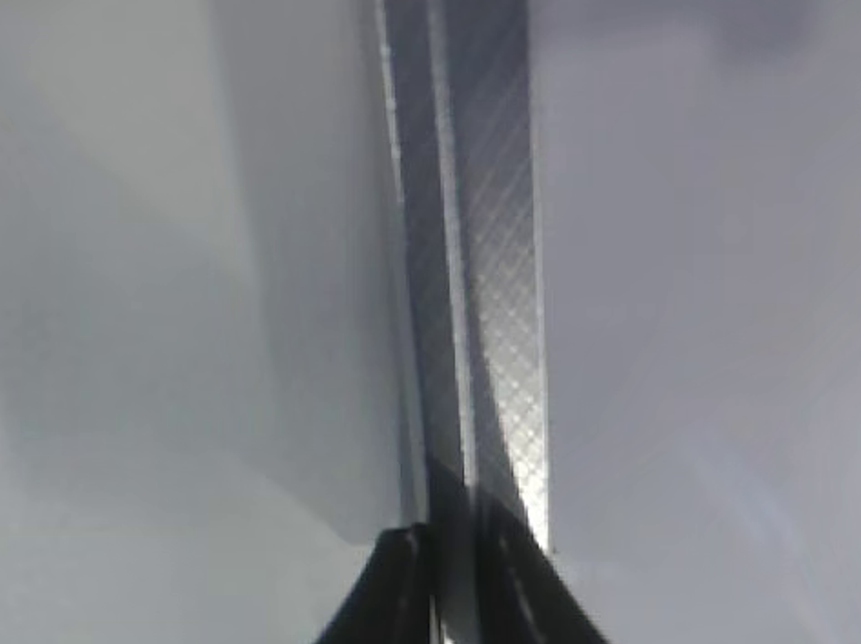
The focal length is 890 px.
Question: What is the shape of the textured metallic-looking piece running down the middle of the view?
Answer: It is a long, narrow, straight strip.

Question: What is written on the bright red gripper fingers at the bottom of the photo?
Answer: The gripper fingers are black, not red.

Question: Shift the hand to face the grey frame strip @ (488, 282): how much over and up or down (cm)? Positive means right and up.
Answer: [0.3, 4.4]

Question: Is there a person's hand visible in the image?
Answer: No, none is visible.

